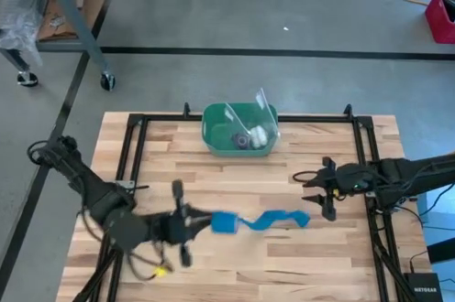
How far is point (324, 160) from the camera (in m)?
0.851
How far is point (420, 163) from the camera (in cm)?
71.6
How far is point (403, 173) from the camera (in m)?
0.706
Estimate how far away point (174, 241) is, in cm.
54.2
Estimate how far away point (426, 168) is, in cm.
70.9
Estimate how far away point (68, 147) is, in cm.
68.0
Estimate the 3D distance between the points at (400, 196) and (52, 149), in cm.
93.6
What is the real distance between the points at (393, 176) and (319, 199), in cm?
19.8
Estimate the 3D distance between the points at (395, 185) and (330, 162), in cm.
19.0
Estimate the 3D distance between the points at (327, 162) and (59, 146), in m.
0.674
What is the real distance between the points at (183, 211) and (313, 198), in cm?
39.1
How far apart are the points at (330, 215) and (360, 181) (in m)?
0.135
